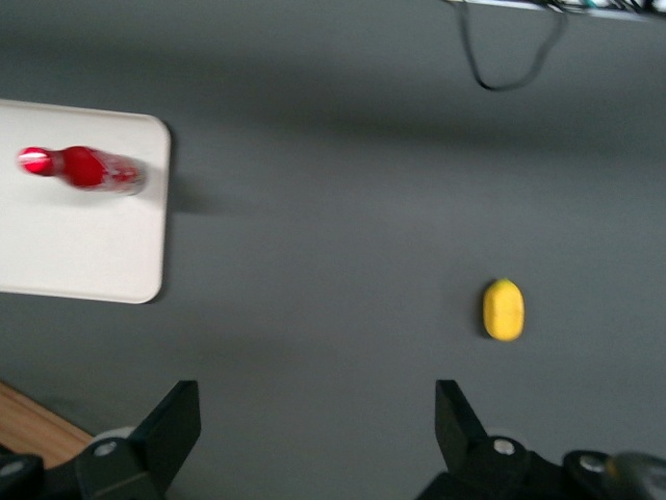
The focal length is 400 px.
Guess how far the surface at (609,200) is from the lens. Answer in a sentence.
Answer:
Judging by eye, the surface at (609,200) is 59.1 cm from the camera.
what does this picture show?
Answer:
it shows a grey work surface seen from a gripper camera, with a red bottle on a white tray and a yellow oval object off to the right.
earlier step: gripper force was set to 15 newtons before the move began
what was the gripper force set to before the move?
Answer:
it was set to 15 newtons.
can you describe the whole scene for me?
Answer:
a white tray with rounded corners sits on a dark grey surface, with a small red bottle lying on it. off to the right there's a yellow oval object on its own, and black gripper parts poke in along the bottom. a dark cable loops down at the top, and a bit of wood shows at the lower left.
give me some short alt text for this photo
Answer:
a robot gripper's view of a grey surface with a few items on it.
